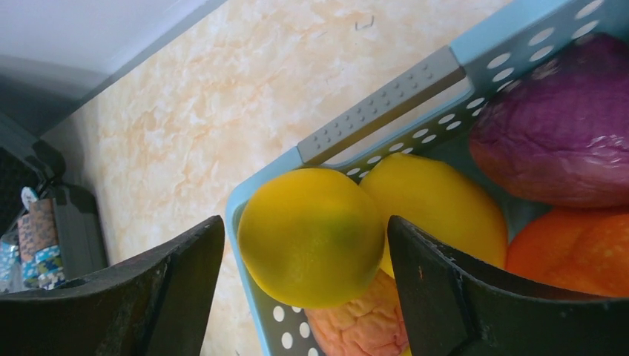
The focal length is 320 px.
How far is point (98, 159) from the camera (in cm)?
47.2
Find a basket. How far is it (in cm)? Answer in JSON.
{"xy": [529, 30], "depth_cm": 10.9}
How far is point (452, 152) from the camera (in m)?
0.191
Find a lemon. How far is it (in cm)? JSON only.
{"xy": [311, 228], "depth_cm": 12.4}
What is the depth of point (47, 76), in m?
0.475
